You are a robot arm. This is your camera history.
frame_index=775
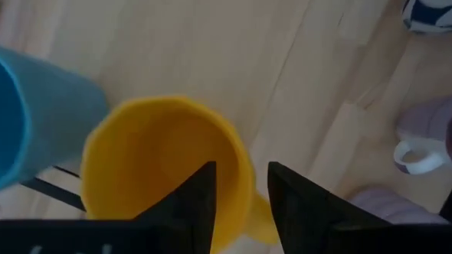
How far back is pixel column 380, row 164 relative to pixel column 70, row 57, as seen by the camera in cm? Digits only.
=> 14.0
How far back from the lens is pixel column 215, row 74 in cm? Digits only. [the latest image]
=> 21.4
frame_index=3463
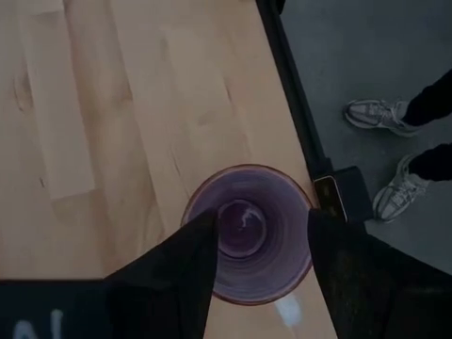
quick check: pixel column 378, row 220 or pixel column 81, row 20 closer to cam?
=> pixel column 81, row 20
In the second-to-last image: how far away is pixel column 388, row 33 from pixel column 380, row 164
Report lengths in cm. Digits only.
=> 18.4
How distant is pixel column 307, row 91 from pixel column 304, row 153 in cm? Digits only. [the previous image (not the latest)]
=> 8.9
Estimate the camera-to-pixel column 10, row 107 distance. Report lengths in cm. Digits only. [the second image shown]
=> 30.0
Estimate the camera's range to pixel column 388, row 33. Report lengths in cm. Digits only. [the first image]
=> 34.2
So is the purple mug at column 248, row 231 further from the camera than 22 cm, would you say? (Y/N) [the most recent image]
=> Y
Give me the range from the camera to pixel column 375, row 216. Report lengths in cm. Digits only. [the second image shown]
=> 109.0
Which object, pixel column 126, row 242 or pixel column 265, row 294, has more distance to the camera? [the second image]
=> pixel column 126, row 242
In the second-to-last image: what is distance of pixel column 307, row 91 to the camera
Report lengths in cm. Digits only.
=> 35.4
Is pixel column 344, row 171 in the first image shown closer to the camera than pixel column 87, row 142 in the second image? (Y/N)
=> N
